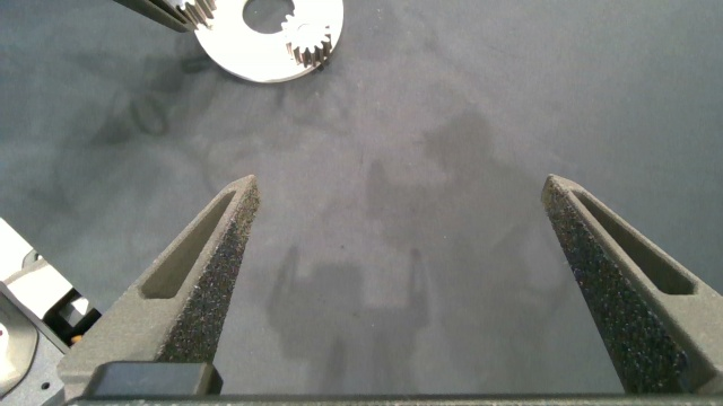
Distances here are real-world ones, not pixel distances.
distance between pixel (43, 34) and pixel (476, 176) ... 41 centimetres.
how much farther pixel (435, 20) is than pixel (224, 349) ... 6 centimetres.
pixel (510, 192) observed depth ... 34 centimetres.
